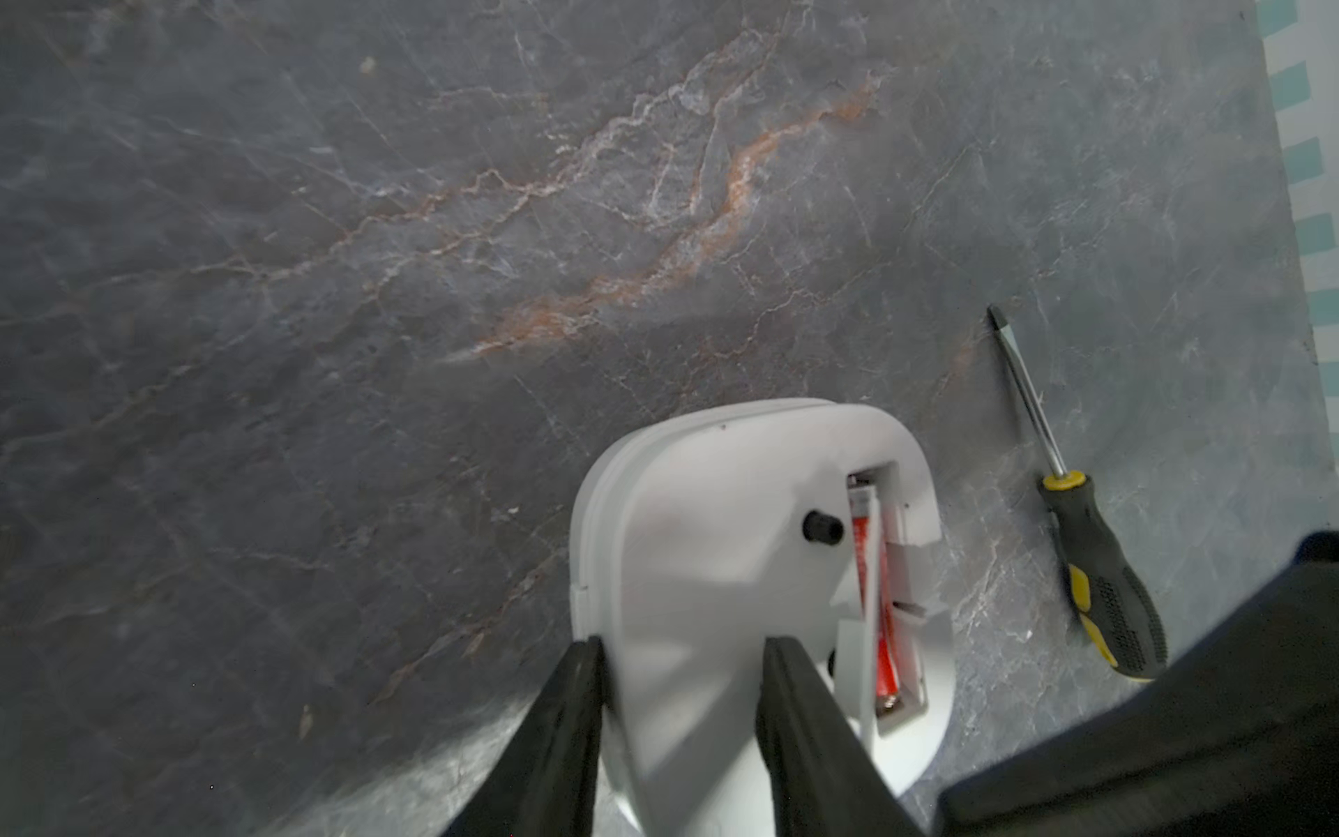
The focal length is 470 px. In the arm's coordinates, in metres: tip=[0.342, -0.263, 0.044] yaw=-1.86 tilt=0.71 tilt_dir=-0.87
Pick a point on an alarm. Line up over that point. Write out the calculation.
Alarm: pixel (711, 537)
Going straight down, the gripper lands at: (676, 670)
Offset right in the image ≈ 0.006 m
Offset up in the image ≈ 0.026 m
Image right, in the arm's axes = (cos(yaw), sin(yaw)) = (cos(-1.86), sin(-1.86)) = (-0.285, -0.958)
Image up, in the arm's axes = (-sin(yaw), cos(yaw)) = (0.958, -0.285)
Move = offset right × image right + offset up × image up = 0.006 × (-0.285, -0.958) + 0.026 × (0.958, -0.285) = (0.023, -0.013) m
Target = tip + move = (0.342, -0.263) + (0.023, -0.013) = (0.365, -0.276) m
Length of the move = √(0.023² + (-0.013)²) = 0.026 m
Lined up before the move (within 0.02 m)? 0.026 ≥ 0.02, so no
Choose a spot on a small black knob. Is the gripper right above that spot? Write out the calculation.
Small black knob: pixel (823, 528)
Going straight down, the gripper lands at: (676, 670)
Offset right in the image ≈ 0.032 m
Offset up in the image ≈ 0.026 m
Image right, in the arm's axes = (cos(yaw), sin(yaw)) = (cos(-1.86), sin(-1.86)) = (-0.285, -0.958)
Image up, in the arm's axes = (-sin(yaw), cos(yaw)) = (0.958, -0.285)
Move = offset right × image right + offset up × image up = 0.032 × (-0.285, -0.958) + 0.026 × (0.958, -0.285) = (0.016, -0.038) m
Target = tip + move = (0.342, -0.263) + (0.016, -0.038) = (0.358, -0.301) m
Length of the move = √(0.016² + (-0.038)²) = 0.041 m
Lined up (within 0.02 m)? 0.041 ≥ 0.02, so no
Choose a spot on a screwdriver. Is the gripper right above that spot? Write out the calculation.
Screwdriver: pixel (1102, 588)
Going straight down, the gripper lands at: (676, 670)
Offset right in the image ≈ 0.199 m
Offset up in the image ≈ -0.009 m (as if seen from straight overhead; perspective puts the point's pixel above the landing spot)
Image right, in the arm's axes = (cos(yaw), sin(yaw)) = (cos(-1.86), sin(-1.86)) = (-0.285, -0.958)
Image up, in the arm's axes = (-sin(yaw), cos(yaw)) = (0.958, -0.285)
Move = offset right × image right + offset up × image up = 0.199 × (-0.285, -0.958) + (-0.009) × (0.958, -0.285) = (-0.065, -0.188) m
Target = tip + move = (0.342, -0.263) + (-0.065, -0.188) = (0.277, -0.451) m
Length of the move = √((-0.065)² + (-0.188)²) = 0.199 m
Lined up (within 0.02 m)? 0.199 ≥ 0.02, so no
